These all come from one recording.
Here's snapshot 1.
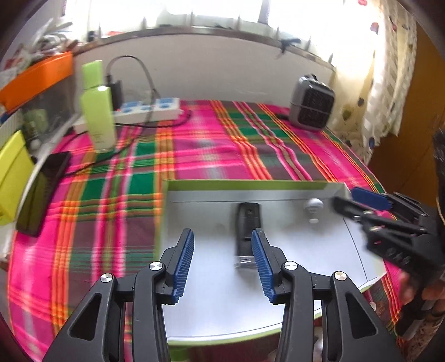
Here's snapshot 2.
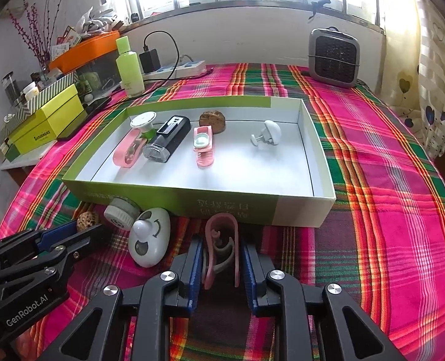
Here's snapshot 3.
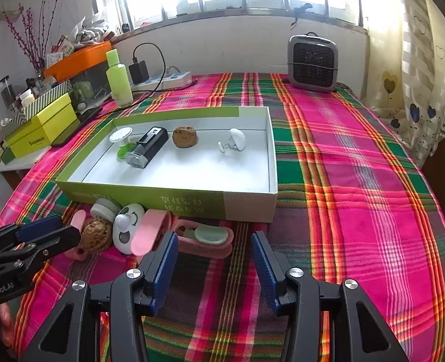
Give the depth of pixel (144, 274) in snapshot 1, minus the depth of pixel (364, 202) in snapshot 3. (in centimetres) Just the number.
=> -8.6
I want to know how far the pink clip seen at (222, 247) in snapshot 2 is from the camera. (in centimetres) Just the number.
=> 11.8
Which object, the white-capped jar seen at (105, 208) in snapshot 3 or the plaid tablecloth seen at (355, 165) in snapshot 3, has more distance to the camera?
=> plaid tablecloth
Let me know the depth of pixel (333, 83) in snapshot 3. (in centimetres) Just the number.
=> 34.6
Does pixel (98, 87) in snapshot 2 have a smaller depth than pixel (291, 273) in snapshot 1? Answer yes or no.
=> No
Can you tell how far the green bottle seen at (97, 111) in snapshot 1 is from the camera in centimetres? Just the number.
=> 18.8
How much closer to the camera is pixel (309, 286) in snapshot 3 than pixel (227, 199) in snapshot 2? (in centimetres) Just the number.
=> 5.0
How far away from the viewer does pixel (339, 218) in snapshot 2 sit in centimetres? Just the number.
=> 12.9
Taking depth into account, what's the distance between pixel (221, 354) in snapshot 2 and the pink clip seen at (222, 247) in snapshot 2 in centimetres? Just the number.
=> 7.1
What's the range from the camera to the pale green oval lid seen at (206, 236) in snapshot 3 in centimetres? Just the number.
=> 12.6
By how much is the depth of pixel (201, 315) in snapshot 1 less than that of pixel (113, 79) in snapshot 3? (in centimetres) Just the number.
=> 24.6
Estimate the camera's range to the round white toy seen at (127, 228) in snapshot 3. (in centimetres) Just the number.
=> 13.6
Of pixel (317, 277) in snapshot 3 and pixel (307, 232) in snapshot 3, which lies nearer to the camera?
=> pixel (317, 277) in snapshot 3
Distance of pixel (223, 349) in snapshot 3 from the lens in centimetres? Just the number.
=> 8.6
